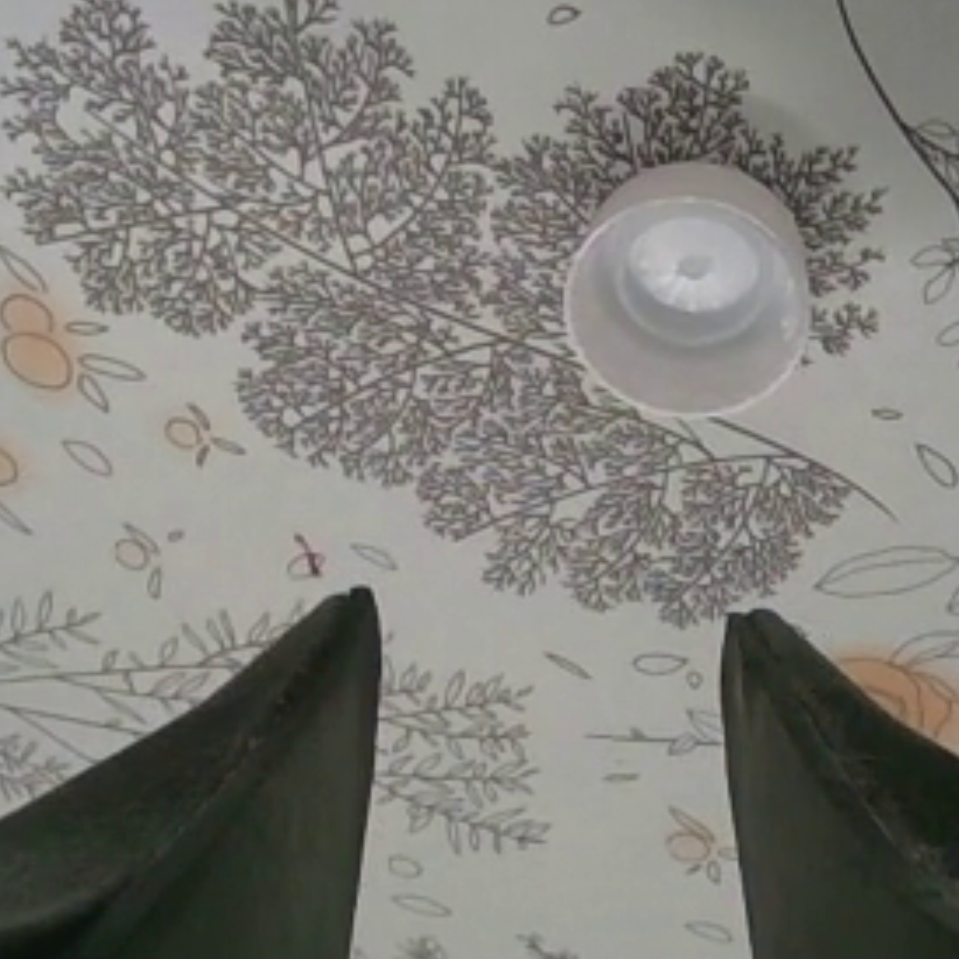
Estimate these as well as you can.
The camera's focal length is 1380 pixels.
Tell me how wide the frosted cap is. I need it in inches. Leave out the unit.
1.2
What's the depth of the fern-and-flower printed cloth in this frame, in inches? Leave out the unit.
7.2
